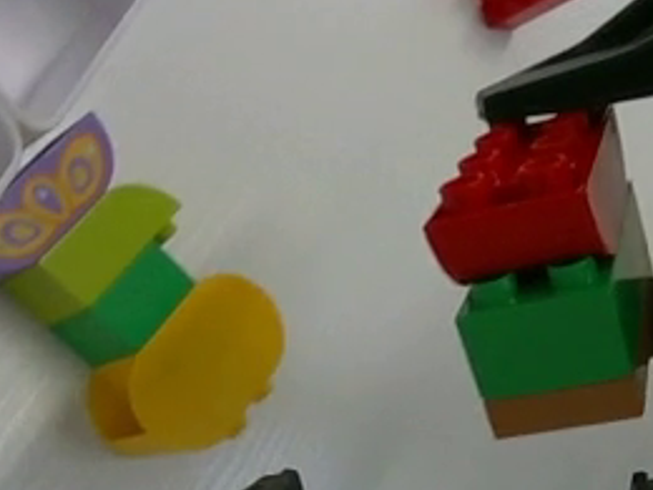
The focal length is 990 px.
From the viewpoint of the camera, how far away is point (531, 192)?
0.182m

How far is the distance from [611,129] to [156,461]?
7.63 inches

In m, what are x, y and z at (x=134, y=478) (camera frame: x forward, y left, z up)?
(0.326, 0.061, -0.076)

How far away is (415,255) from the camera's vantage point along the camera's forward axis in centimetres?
42.2

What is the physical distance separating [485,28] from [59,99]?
258 millimetres

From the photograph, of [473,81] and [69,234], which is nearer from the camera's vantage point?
[69,234]

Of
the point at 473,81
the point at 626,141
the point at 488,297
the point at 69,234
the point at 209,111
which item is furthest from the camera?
the point at 626,141

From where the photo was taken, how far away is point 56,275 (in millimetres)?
299

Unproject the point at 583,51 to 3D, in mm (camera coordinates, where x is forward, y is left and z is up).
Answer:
(226, -59, 44)

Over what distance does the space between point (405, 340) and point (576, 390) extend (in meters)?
0.220

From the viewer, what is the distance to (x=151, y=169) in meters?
0.359

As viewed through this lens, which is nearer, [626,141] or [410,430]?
[410,430]

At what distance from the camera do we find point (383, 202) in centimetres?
41.7

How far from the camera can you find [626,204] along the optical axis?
0.698 feet

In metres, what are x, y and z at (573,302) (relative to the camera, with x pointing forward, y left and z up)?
(0.180, -0.046, -0.010)

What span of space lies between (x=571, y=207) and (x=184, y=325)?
0.557 ft

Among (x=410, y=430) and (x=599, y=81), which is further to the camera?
(x=410, y=430)

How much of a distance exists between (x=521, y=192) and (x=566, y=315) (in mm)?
25

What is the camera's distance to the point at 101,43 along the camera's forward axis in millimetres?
288

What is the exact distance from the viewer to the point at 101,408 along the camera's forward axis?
31.9cm

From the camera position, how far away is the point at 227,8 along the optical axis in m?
0.395

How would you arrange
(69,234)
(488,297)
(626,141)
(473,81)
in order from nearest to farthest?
(488,297)
(69,234)
(473,81)
(626,141)

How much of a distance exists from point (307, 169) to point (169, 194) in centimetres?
8.5
